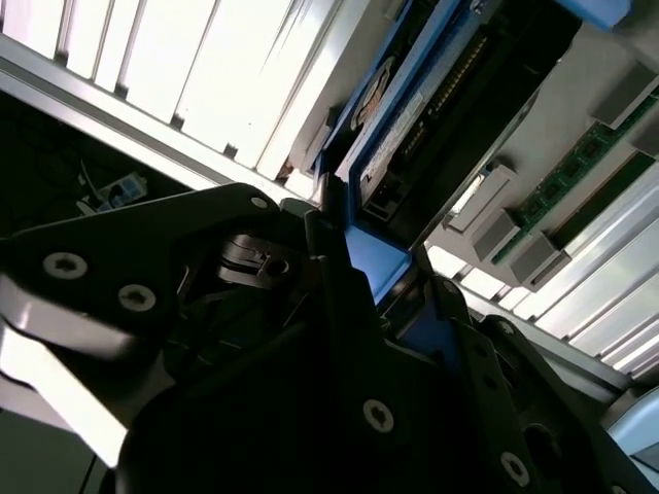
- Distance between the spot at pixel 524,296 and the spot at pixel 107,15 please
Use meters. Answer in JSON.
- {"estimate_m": 0.356}
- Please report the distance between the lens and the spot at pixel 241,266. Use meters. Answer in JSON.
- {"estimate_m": 0.105}
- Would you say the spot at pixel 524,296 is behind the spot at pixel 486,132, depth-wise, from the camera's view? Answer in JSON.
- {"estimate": true}
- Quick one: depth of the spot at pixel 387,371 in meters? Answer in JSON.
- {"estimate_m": 0.075}
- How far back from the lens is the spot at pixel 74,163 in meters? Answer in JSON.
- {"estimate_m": 1.170}
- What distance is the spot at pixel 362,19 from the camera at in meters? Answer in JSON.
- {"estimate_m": 0.234}
